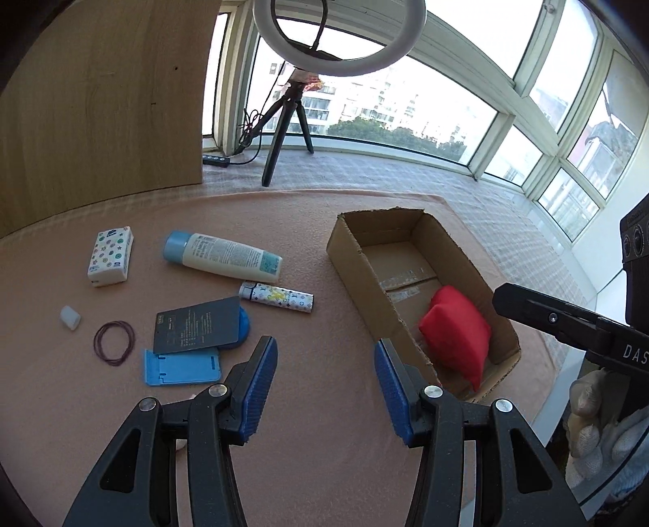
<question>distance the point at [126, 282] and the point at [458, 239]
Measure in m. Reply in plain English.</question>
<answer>~0.578 m</answer>
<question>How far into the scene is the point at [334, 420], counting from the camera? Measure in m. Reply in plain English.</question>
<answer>0.208 m, roughly.</answer>
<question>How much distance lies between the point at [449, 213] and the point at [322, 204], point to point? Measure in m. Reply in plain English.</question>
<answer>Around 0.323 m, point to point.</answer>
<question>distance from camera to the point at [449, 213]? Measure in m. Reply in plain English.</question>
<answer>Looks like 0.527 m.</answer>
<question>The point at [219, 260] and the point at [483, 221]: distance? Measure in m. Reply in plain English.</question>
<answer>Best guess: 0.657 m.</answer>
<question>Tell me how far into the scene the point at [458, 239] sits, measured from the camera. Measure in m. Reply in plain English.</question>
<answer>Roughly 0.468 m.</answer>
